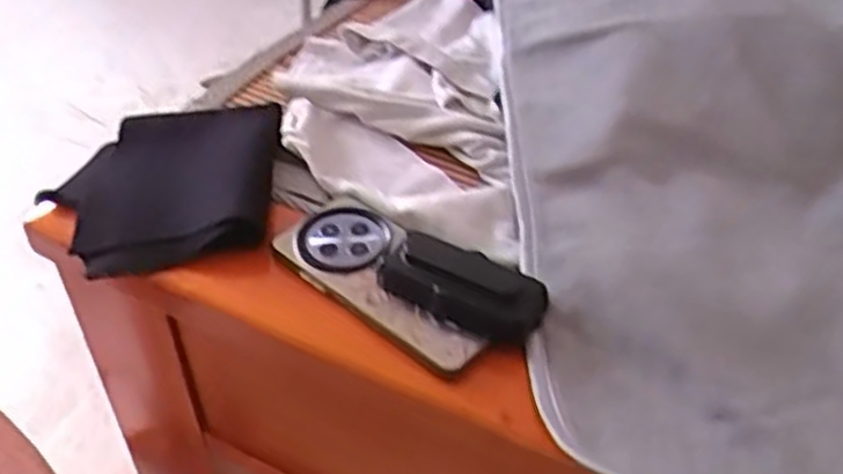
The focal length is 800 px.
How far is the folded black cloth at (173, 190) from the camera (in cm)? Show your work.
Endpoints: (35, 200), (272, 175)
True size ≈ 18.7 cm
Size in the image = √((272 − 35)² + (200 − 175)²) = 238 px
Distance = focal length × true size / size in the image = 800 × 18.7 / 238 = 62.9 cm
